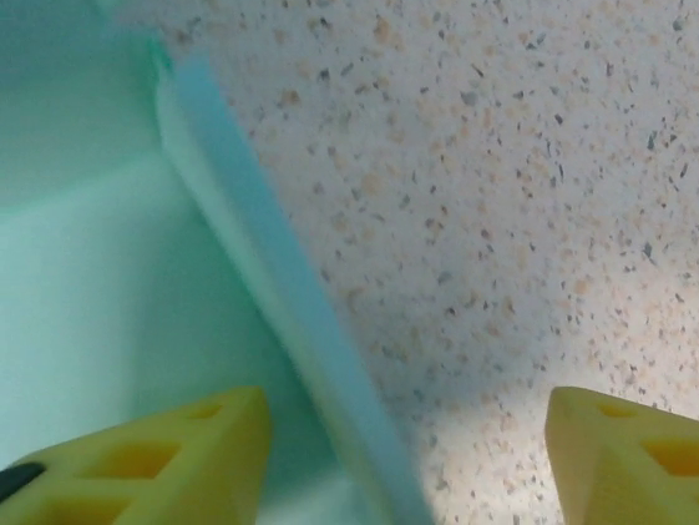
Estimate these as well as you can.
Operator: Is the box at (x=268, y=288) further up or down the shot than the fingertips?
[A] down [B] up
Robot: [B]
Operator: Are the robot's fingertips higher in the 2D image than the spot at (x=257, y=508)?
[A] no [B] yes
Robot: [B]
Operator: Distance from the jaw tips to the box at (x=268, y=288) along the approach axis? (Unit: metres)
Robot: 0.011 m
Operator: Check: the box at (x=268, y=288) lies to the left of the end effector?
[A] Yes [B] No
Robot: [A]
